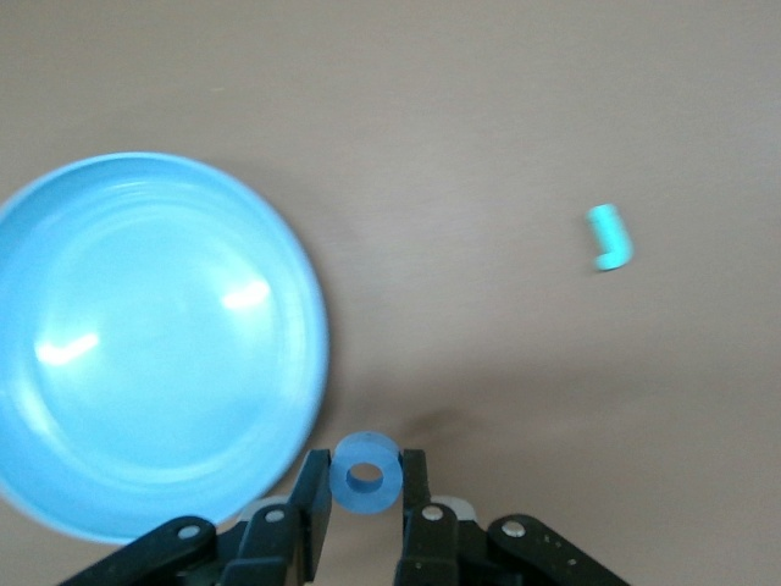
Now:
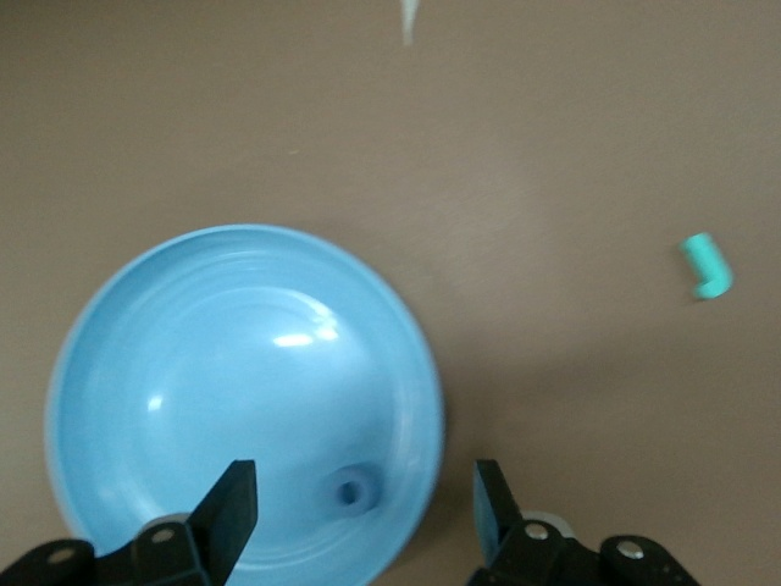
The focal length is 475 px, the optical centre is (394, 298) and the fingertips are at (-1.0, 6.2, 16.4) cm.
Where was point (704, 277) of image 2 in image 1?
[605, 248]
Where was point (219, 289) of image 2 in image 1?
[130, 218]
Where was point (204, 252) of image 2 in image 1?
[116, 178]
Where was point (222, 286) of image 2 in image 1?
[133, 215]
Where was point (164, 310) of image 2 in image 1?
[72, 235]
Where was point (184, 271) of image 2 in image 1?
[95, 197]
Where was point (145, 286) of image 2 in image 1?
[53, 208]
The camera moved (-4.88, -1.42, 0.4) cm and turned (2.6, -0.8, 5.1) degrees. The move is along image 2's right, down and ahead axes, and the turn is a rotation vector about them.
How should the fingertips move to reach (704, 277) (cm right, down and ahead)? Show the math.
Match in image 1: (605, 248)
Lens distortion: small
Without the rotation = (605, 248) rotated by (-2.6, 0.8, -5.1) degrees = (608, 251)
Shift in x = 608 - 704 = -96 px
Pixels from centre = 608 - 394 = 214 px
Depth = (focal length × move right - pixels from centre × move ahead) / shift = (475 × (-4.88) - 214 × 0.4) / (-96) = (-2318 - 85.6) / (-96) = -2403.6 / (-96) = 25.0 cm
Right of the camera ≈ 16.5 cm
Down from the camera ≈ -1.1 cm
Offset = (right, down, depth) - fingertips = (16.5, -1.1, 25.0) - (-1.0, 6.2, 16.4) = (17.5, -7.3, 8.6) cm
Between the fingers? no
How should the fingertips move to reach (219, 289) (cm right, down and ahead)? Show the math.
Match in image 1: (130, 218)
Lens distortion: small
Without the rotation = (130, 218) rotated by (-2.6, 0.8, -5.1) degrees = (135, 264)
Shift in x = 135 - 219 = -84 px
Pixels from centre = 135 - 394 = -259 px
Depth = (focal length × move right - pixels from centre × move ahead) / shift = (475 × (-4.88) - (-259) × 0.4) / (-84) = (-2318 - (-103.6)) / (-84) = -2214.4 / (-84) = 26.4 cm
Right of the camera = (x - centre x) × depth / focal length = (219 - 394) × 26.4 / 475 = -9.7 cm
Down from the camera = (y - centre y) × depth / focal length = (289 - 298) × 26.4 / 475 = -0.5 cm
Offset = (right, down, depth) - fingertips = (-9.7, -0.5, 26.4) - (-1.0, 6.2, 16.4) = (-8.7, -6.7, 10.0) cm
Between the fingers? no
